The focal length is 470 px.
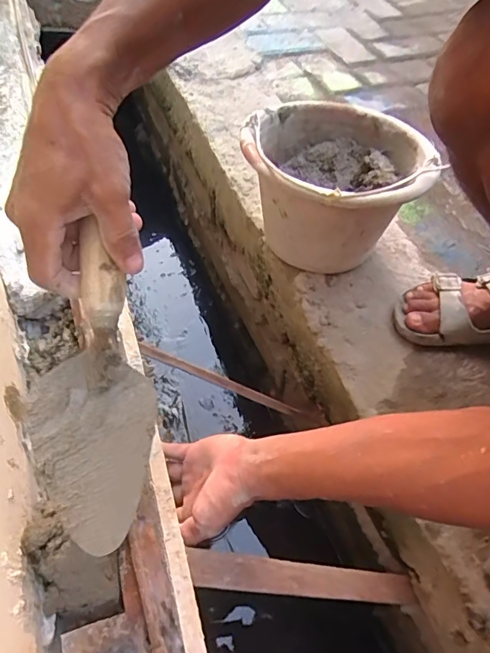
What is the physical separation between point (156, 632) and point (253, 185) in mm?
639

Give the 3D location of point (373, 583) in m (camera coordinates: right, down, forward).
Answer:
(0.144, 0.290, 0.527)

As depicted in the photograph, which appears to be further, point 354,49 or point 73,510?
point 354,49

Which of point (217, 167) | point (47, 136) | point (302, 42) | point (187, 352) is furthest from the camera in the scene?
point (302, 42)

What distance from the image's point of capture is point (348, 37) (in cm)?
113.9

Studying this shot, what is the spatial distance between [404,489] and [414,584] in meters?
0.274

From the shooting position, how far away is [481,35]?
30.2 centimetres

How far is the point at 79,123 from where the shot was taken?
0.904 feet

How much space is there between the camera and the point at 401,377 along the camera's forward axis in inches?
22.47

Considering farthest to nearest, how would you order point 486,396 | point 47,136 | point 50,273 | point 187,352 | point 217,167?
point 187,352 → point 217,167 → point 486,396 → point 50,273 → point 47,136

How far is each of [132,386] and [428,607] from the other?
1.387ft

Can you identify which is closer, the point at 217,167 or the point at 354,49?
the point at 217,167

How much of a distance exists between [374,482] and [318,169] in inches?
18.58

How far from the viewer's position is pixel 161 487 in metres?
0.426

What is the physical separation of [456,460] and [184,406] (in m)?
0.656

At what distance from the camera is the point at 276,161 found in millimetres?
672

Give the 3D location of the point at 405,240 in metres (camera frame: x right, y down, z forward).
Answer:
(0.248, -0.132, 0.721)

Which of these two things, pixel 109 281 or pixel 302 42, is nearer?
pixel 109 281

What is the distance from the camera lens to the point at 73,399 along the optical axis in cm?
33.5

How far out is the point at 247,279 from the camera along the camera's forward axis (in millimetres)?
844

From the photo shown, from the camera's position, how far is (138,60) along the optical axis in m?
0.306

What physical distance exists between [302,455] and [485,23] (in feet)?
1.109

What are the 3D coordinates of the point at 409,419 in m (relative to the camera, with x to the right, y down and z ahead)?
(0.133, 0.075, 0.378)
